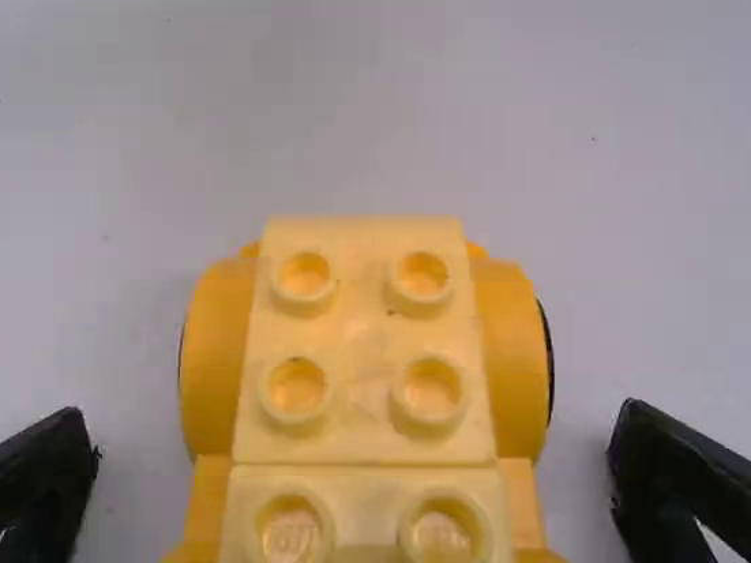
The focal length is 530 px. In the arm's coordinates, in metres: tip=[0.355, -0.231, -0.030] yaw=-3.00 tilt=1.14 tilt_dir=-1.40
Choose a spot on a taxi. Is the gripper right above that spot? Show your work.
Taxi: at (364, 371)
Spot straight below the gripper: (351, 434)
Offset right in the image ≈ 0.004 m
Offset up in the image ≈ -0.003 m
Image right, in the arm's axes = (cos(yaw), sin(yaw)) = (cos(-3.00), sin(-3.00)) = (-0.990, -0.141)
Image up, in the arm's axes = (-sin(yaw), cos(yaw)) = (0.141, -0.990)
Move = offset right * image right + offset up * image up = 0.004 * (-0.990, -0.141) + (-0.003) * (0.141, -0.990) = (-0.004, 0.002) m
Goal = tip + move = (0.355, -0.231) + (-0.004, 0.002) = (0.351, -0.229) m
Distance to move = sqrt((-0.004)^2 + 0.002^2) = 0.004 m
Lined up (within 0.02 m)? 0.004 < 0.02, so yes
